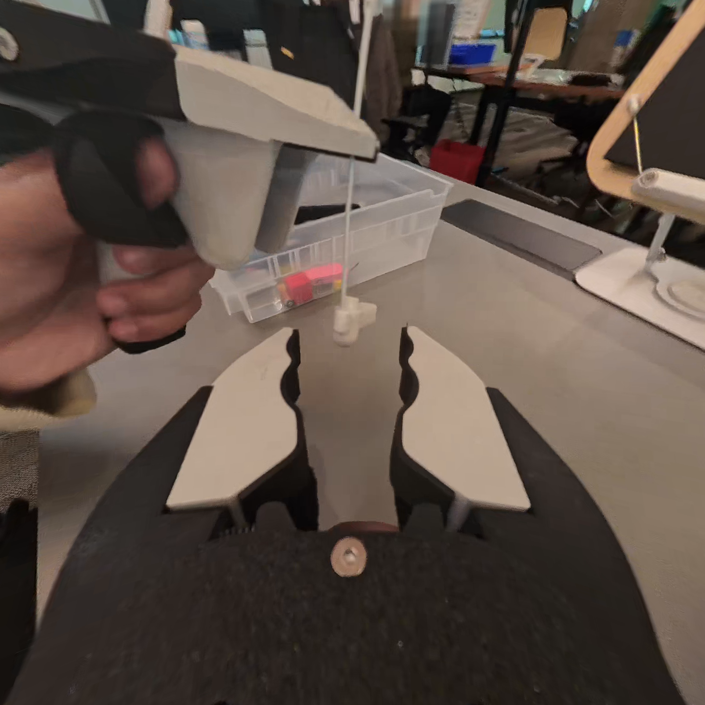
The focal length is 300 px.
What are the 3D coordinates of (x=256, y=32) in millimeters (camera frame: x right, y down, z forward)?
(-1019, -3397, 3140)

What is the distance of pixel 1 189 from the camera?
8.8 centimetres

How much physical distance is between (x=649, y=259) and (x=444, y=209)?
0.31 metres

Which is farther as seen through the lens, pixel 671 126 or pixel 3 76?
pixel 671 126

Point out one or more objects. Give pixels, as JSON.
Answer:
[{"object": "clear plastic bin", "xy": [381, 225]}, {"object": "grey table", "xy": [477, 362]}]

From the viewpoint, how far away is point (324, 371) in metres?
0.29

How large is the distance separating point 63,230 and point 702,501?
392 mm

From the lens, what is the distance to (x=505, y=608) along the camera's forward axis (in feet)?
0.14

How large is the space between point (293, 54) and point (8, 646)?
1613mm

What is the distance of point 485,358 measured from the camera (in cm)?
30.3

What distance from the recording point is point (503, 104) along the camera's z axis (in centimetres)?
84.9

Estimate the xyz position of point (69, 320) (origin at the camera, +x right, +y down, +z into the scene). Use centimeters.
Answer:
(-12.6, -1.4, 13.2)

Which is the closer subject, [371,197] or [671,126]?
[671,126]

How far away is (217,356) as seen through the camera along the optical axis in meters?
0.31

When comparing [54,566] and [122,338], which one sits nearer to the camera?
[122,338]

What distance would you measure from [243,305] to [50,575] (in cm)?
24.0

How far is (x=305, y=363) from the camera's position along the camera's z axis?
11.82 inches

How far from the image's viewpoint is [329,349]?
31.3 centimetres
